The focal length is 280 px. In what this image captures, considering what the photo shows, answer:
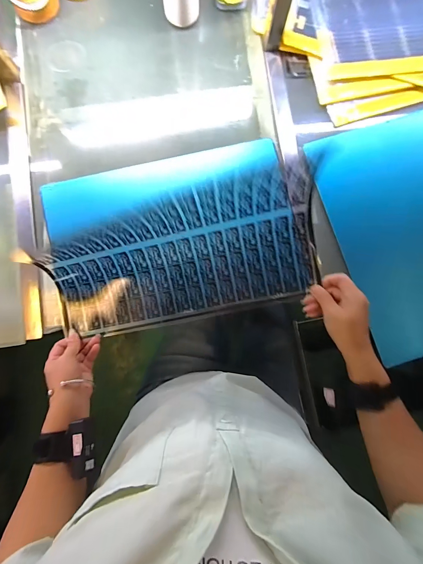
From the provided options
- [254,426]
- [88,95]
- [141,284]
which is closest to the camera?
[254,426]

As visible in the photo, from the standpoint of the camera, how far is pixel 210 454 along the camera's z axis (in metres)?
0.256

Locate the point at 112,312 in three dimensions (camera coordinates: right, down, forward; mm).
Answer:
(-175, 55, 492)

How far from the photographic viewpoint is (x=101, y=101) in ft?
1.775

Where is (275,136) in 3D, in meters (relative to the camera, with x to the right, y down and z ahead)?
(0.124, -0.283, 0.541)

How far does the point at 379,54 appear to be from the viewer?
543mm

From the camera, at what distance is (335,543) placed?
0.212 m

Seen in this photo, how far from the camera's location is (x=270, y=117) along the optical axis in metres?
0.547

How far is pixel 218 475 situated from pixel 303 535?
7.7cm

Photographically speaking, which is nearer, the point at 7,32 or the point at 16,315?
the point at 16,315

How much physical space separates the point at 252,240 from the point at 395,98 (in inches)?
16.75

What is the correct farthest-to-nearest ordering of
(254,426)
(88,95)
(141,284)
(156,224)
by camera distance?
(88,95) → (141,284) → (156,224) → (254,426)

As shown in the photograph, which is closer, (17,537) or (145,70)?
(17,537)

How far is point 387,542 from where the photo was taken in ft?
0.751

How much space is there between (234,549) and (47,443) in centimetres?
28.6

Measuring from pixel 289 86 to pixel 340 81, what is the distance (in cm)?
9.6

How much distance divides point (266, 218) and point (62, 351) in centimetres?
40.3

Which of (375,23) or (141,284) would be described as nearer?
(141,284)

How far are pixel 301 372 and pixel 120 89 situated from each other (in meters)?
1.021

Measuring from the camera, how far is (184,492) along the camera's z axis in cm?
22.7

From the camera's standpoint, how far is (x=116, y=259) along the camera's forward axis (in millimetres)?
468

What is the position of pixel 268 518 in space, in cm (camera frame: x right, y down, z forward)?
(4.7, 19.6, 23.0)

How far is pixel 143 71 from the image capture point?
21.56 inches
